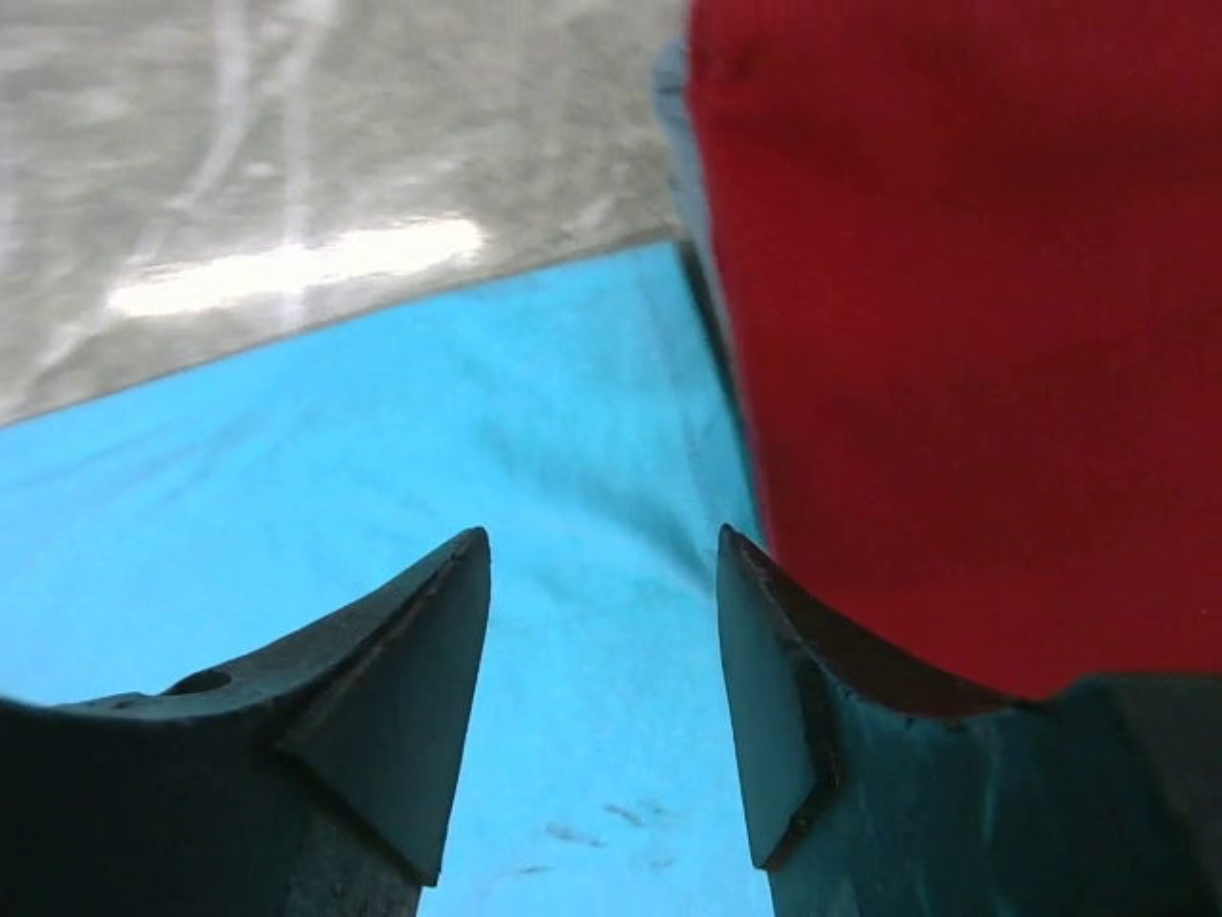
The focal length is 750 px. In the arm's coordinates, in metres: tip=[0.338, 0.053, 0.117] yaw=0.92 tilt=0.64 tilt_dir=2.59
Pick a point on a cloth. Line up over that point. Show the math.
Cloth: at (965, 195)
Going straight down, the gripper lands at: (636, 437)
Gap right in the image ≈ 0.072 m
Gap up in the image ≈ 0.069 m
Image right, in the arm's axes = (cos(yaw), sin(yaw)) = (cos(0.92), sin(0.92)) = (0.606, 0.796)
Image up, in the arm's axes = (-sin(yaw), cos(yaw)) = (-0.796, 0.606)
Move = gap right × image right + gap up × image up = 0.072 × (0.606, 0.796) + 0.069 × (-0.796, 0.606) = (-0.011, 0.099) m
Goal = tip + move = (0.338, 0.053) + (-0.011, 0.099) = (0.327, 0.152) m
Distance to move = √((-0.011)² + 0.099²) = 0.100 m
Lined up already (within 0.02 m)? 0.100 ≥ 0.02, so no
